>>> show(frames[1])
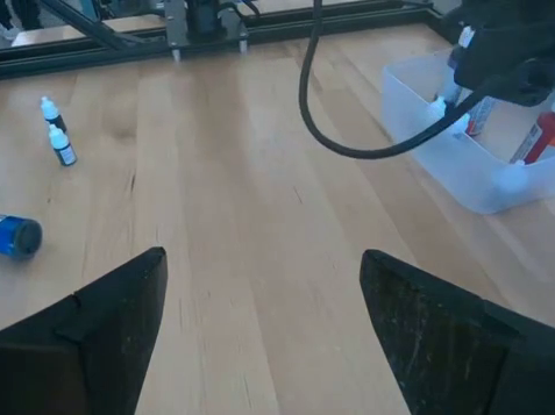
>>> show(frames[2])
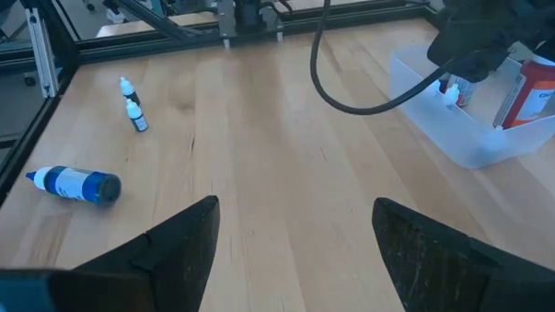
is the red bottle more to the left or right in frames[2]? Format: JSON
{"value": "right"}
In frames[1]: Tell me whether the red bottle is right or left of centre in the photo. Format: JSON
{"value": "right"}
